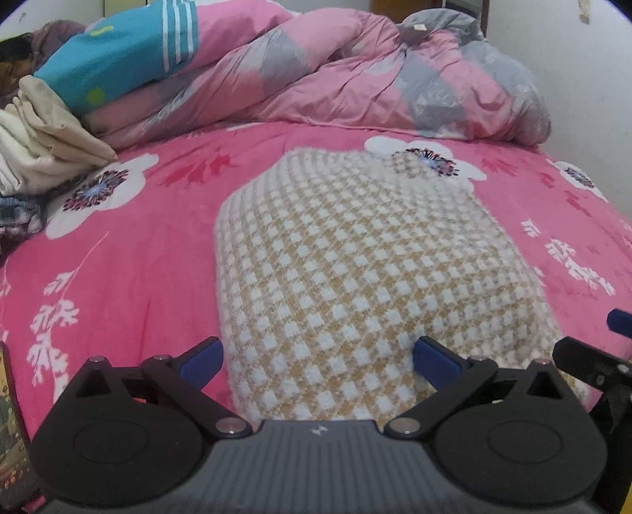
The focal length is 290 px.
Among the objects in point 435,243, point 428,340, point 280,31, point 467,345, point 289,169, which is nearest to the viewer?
point 428,340

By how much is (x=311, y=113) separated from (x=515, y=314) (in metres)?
0.62

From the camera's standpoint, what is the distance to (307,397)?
0.13 metres

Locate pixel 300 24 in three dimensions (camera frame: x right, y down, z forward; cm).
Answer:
(-4.5, -65.1, 57.8)

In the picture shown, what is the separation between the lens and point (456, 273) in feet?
0.56

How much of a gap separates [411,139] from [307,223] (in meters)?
0.51

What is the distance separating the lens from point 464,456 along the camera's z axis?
46 millimetres

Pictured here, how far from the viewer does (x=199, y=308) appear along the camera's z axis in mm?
235

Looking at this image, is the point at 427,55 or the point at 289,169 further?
the point at 427,55

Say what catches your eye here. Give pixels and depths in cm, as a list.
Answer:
- pink bedspread (130, 253): 28.2 cm

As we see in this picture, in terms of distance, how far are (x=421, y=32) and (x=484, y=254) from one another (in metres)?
0.89

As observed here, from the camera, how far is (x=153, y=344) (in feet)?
0.67

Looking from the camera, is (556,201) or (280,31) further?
(280,31)

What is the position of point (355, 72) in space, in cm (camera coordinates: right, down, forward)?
(10.0, -52.0, 64.3)

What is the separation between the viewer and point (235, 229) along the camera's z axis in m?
0.23

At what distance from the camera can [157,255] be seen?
0.924 feet

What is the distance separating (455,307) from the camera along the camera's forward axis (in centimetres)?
16.1

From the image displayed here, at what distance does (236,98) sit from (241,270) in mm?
564
